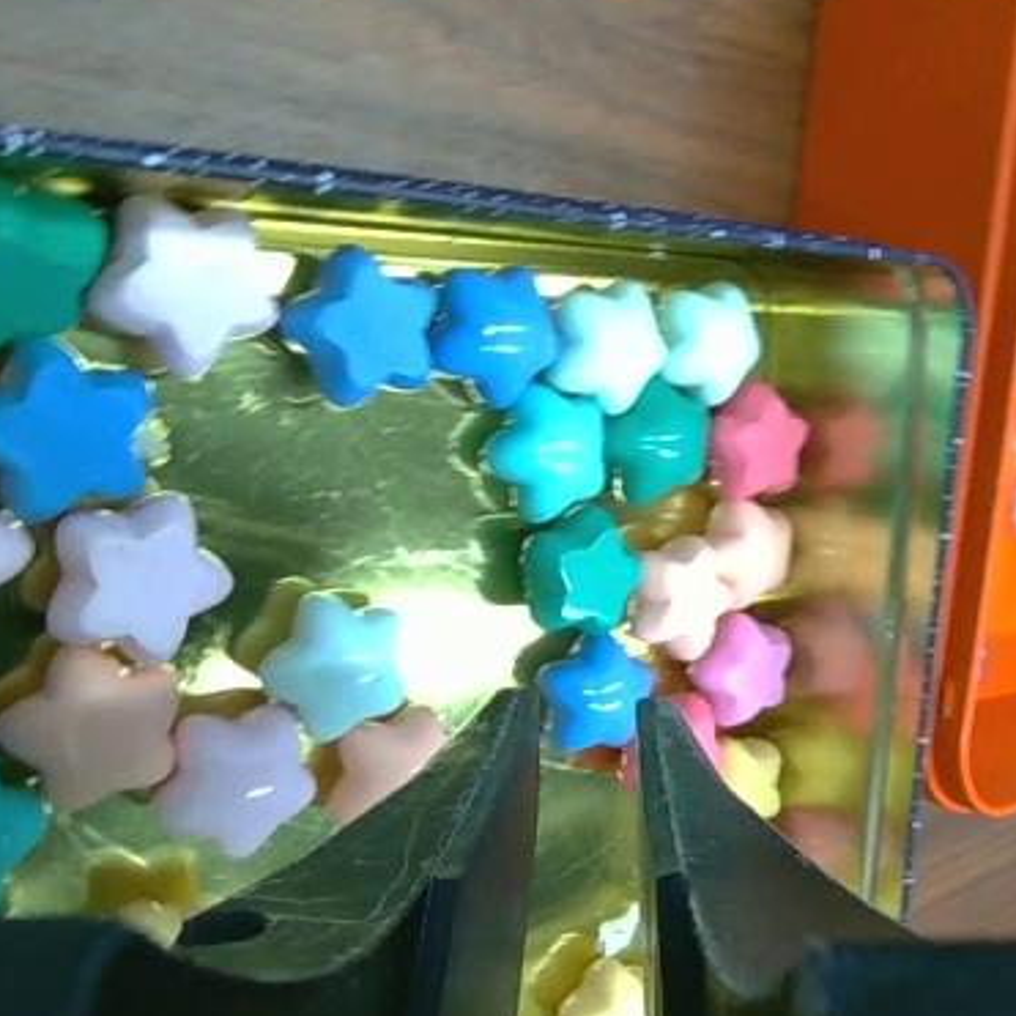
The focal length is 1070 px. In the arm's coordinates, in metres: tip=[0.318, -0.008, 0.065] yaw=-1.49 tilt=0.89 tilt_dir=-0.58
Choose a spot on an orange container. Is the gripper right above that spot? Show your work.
Orange container: at (946, 15)
Going straight down, the gripper lands at: (426, 636)
Gap right in the image ≈ 0.096 m
Gap up in the image ≈ 0.113 m
Image right, in the arm's axes = (cos(yaw), sin(yaw)) = (cos(-1.49), sin(-1.49)) = (0.081, -0.997)
Image up, in the arm's axes = (-sin(yaw), cos(yaw)) = (0.997, 0.081)
Move = gap right · image right + gap up · image up = 0.096 · (0.081, -0.997) + 0.113 · (0.997, 0.081) = (0.120, -0.087) m
Target = tip + move = (0.318, -0.008) + (0.120, -0.087) = (0.438, -0.095) m
Length of the move = √(0.120² + (-0.087)²) = 0.148 m
Lined up (within 0.02 m)? 0.148 ≥ 0.02, so no
